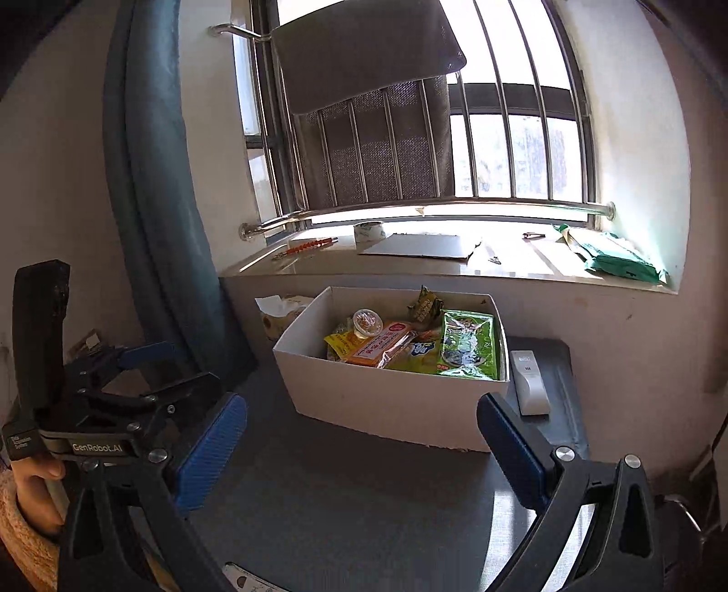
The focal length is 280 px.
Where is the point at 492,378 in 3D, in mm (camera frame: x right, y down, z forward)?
(142, 67, 268)

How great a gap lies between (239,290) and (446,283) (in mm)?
551

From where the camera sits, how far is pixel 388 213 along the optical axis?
947mm

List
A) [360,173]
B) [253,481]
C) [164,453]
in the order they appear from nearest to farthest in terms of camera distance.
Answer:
[164,453], [253,481], [360,173]

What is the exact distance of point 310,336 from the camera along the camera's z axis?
453mm

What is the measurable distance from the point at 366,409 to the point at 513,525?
225 millimetres

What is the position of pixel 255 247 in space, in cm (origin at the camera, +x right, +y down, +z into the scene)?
(-37.6, -24.9, 96.0)

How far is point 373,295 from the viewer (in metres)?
0.48

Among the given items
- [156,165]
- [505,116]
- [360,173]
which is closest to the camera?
[156,165]

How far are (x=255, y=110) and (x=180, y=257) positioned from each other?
737mm

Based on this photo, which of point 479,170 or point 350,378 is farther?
point 479,170

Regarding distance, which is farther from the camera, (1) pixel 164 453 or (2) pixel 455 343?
(2) pixel 455 343

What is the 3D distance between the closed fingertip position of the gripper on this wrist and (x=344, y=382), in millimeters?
191

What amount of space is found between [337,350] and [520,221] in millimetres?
843

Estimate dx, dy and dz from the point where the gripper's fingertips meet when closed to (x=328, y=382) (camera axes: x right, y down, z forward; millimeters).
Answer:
(-37, 44, 198)

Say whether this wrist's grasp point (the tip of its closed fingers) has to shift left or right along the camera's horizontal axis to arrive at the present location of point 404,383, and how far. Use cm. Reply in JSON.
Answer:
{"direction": "right", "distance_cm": 4.7}

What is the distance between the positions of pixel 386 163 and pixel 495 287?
617 mm

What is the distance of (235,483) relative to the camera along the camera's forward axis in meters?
0.29

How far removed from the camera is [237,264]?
846 millimetres

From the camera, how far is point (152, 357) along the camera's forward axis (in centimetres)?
20.2

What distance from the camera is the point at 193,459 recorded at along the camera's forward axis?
0.214ft

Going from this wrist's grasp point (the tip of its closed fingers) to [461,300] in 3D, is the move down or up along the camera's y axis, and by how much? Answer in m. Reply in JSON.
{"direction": "up", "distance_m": 0.059}

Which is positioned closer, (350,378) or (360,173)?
(350,378)

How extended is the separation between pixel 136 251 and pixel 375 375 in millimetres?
713

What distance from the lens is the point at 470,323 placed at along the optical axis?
34.5cm

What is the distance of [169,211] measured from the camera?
1.794 feet

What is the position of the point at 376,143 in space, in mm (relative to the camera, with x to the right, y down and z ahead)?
(61, -578, 821)
